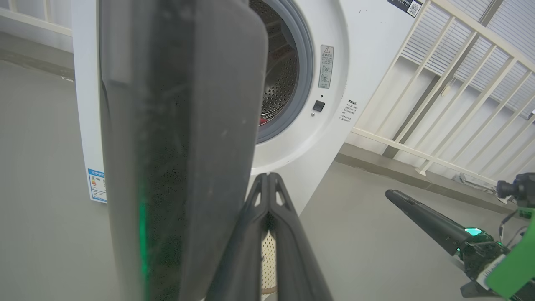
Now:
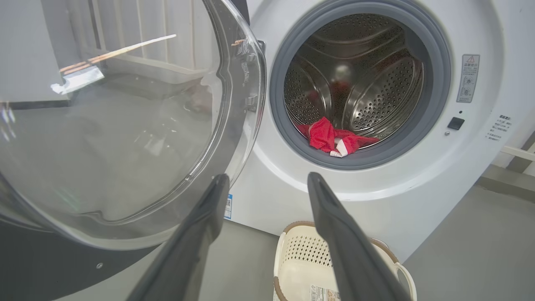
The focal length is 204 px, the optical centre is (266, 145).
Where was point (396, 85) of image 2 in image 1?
[289, 74]
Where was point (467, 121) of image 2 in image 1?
[326, 104]
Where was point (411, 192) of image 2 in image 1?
[289, 165]
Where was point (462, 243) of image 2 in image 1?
[342, 210]
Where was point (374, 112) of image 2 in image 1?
[273, 98]
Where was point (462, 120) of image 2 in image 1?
[323, 103]
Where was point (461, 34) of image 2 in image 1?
[319, 27]
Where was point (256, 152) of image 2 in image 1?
hidden
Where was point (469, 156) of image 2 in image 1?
[328, 134]
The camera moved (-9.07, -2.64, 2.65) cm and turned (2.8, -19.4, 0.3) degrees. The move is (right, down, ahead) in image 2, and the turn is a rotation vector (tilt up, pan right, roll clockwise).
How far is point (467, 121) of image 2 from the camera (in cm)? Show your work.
In image 1: (326, 104)
Lens distortion: too large to triangulate
Depth ≈ 35.5 cm
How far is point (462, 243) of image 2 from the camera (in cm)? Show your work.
In image 1: (342, 210)
Lens distortion: too large to triangulate
Depth ≈ 70.3 cm
